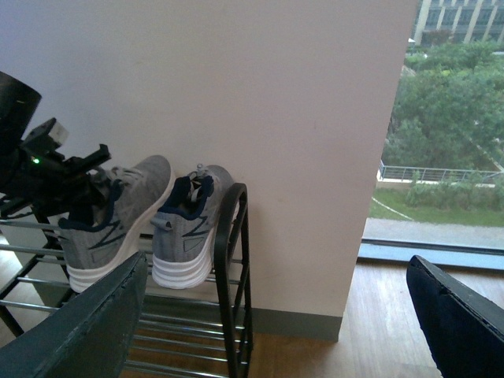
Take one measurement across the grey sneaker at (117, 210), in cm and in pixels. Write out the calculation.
True size: about 20.8 cm
Opposite edges: (68, 271), (162, 156)
Size in the image = sqrt((162 - 68)^2 + (271 - 156)^2) = 149 px
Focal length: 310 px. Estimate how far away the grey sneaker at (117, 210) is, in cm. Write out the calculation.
Distance from the camera = focal length * true size / size in the image = 310 * 20.8 / 149 = 43.3 cm
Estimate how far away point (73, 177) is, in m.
0.36
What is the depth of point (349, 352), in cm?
85.6
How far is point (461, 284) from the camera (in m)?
0.08
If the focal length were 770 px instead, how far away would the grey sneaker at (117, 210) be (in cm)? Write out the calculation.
Distance from the camera = focal length * true size / size in the image = 770 * 20.8 / 149 = 107.5 cm
